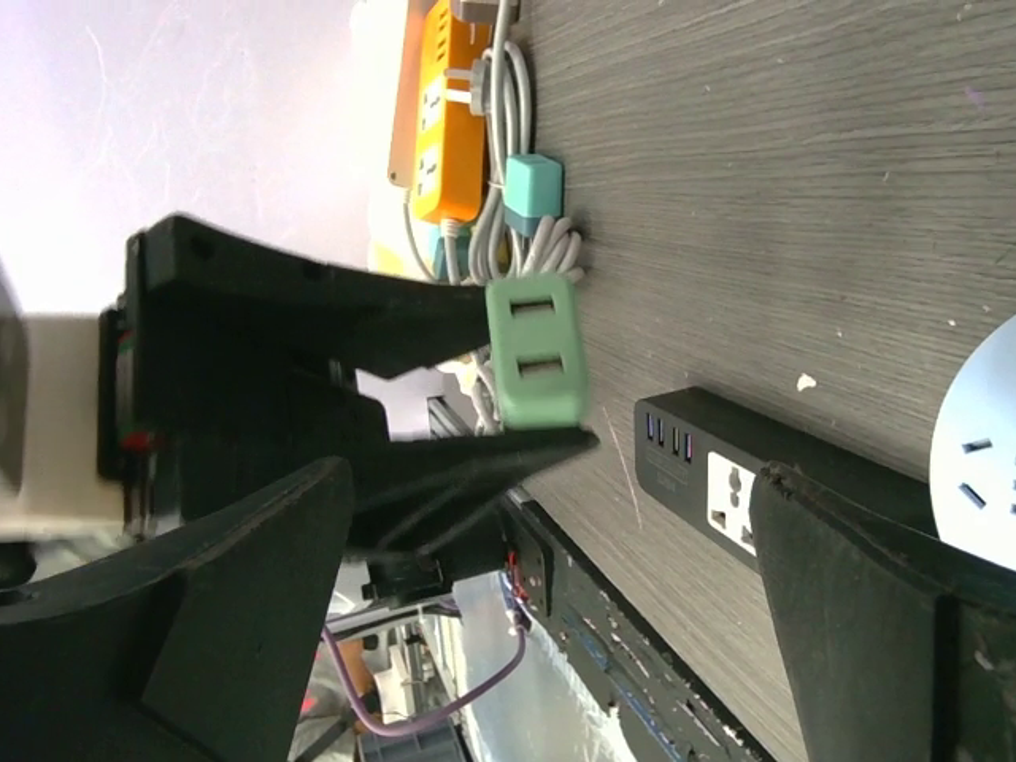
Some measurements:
With a barrier placed midway between the black power strip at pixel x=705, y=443 and the green USB charger, which side of it in the image, right or left, would the arm reach to grab the black power strip?
Answer: Right.
Left or right: which direction should I push the black power strip to widen its gap from the photo's centre line?
Answer: Right.
For an observer way out past the black power strip and the green USB charger, facing the camera, which would be the background object, the black power strip or the green USB charger?
Answer: The green USB charger.
